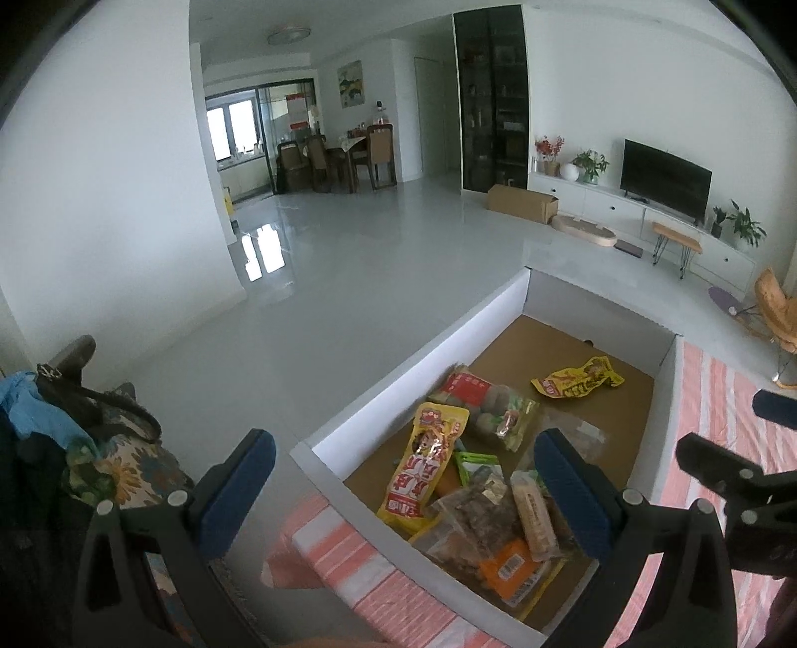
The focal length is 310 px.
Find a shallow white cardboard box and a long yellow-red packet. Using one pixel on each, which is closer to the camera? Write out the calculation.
Shallow white cardboard box: pixel (413, 369), depth ≈ 34.6 cm
Long yellow-red packet: pixel (423, 468), depth ≈ 31.0 cm
Depths: 31.0 < 34.6
Answer: long yellow-red packet
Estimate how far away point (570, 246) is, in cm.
191.3
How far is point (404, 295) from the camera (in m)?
1.642
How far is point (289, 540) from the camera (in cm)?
28.4
